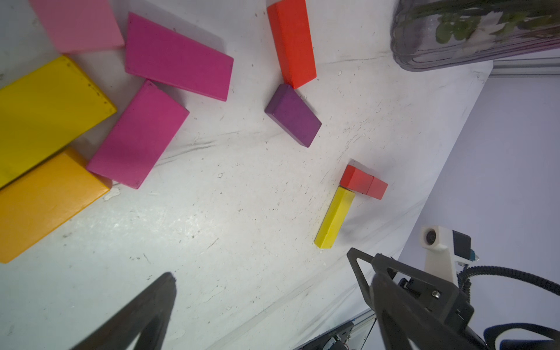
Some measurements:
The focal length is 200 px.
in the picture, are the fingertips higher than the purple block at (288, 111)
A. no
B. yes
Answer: A.
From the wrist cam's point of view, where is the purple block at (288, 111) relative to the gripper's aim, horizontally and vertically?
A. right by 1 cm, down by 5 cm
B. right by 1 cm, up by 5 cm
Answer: B.
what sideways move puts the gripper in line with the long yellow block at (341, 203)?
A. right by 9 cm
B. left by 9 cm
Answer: A.
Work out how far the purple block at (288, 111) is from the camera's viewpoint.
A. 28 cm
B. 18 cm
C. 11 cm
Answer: B.
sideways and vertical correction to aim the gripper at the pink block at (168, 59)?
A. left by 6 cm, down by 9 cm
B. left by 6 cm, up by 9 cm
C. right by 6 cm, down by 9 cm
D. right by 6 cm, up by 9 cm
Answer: B.
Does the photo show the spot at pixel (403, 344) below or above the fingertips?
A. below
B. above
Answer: A.
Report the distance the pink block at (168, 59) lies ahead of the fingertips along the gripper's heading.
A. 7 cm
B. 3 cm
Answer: A.
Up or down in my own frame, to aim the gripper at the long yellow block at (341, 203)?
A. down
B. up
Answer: A.
